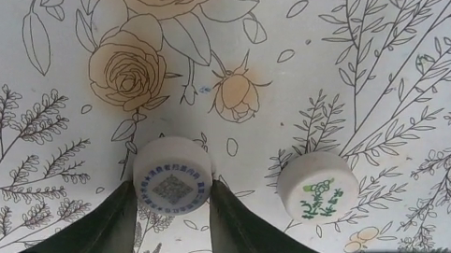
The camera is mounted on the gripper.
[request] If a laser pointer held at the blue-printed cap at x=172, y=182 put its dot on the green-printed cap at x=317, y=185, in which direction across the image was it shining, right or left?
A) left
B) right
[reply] B) right
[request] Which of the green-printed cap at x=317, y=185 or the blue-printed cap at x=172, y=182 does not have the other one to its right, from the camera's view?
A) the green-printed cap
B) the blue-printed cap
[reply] A) the green-printed cap
